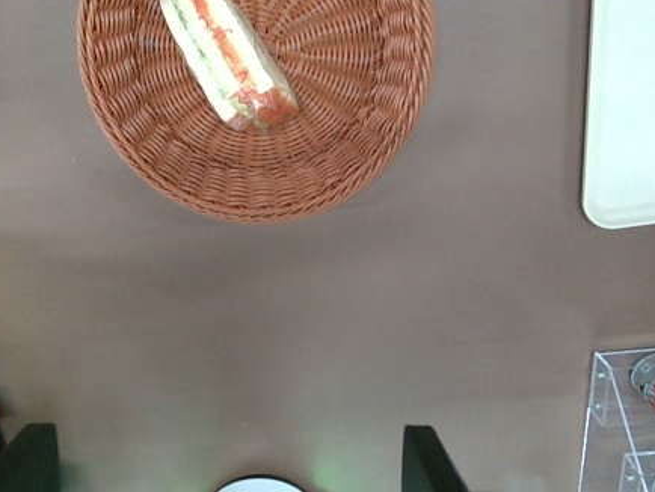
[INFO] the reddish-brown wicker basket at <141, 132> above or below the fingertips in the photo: above
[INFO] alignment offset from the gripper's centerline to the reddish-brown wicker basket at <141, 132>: left by 110 mm / up by 93 mm
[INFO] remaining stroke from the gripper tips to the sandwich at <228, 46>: 299 mm
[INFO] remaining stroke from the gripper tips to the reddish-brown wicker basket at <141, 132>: 386 mm
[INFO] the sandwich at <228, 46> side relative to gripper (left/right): left
